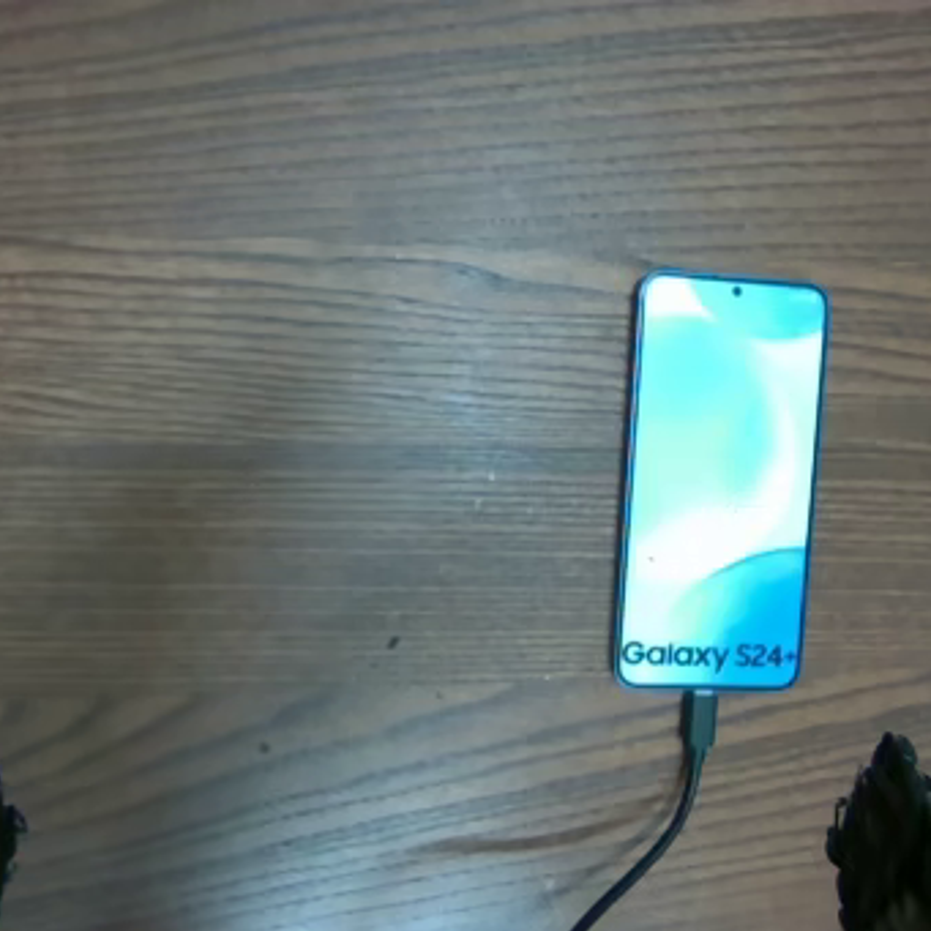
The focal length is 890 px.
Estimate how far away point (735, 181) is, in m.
0.339
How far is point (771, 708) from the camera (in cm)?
35.7
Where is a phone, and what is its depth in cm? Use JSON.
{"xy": [727, 328], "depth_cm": 33.4}
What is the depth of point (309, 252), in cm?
32.0
